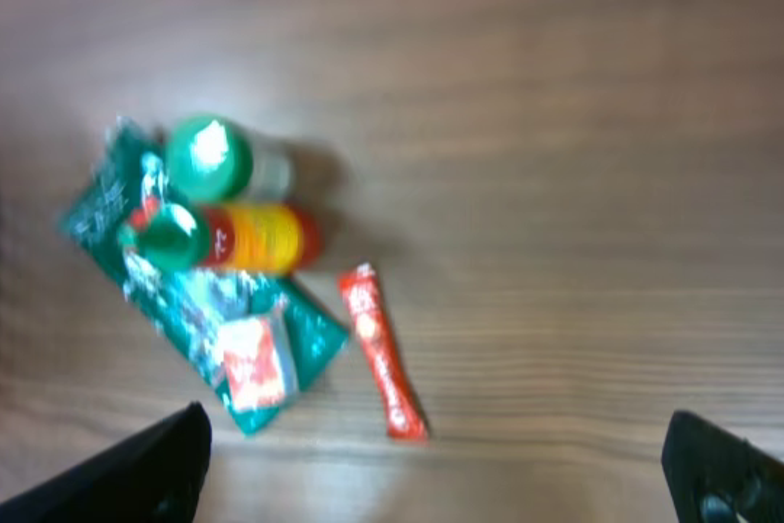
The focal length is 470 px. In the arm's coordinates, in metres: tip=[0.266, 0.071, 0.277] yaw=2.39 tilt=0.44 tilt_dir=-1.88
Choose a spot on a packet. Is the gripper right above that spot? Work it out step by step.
Packet: at (407, 427)
Spot straight below the gripper: (510, 290)
Error right in the picture ≈ -0.085 m
Error up in the picture ≈ -0.120 m
Picture right, in the arm's axes = (cos(yaw), sin(yaw)) = (cos(2.39), sin(2.39)) = (-0.731, 0.683)
Picture up, in the arm's axes = (-sin(yaw), cos(yaw)) = (-0.683, -0.731)
Move = error right * picture right + error up * picture up = -0.085 * (-0.731, 0.683) + (-0.120) * (-0.683, -0.731) = (0.144, 0.030) m
Target = tip + move = (0.266, 0.071) + (0.144, 0.030) = (0.410, 0.101) m
Length of the move = sqrt(0.144^2 + 0.030^2) = 0.147 m
Lined up (within 0.02 m)? 0.147 >= 0.02, so no
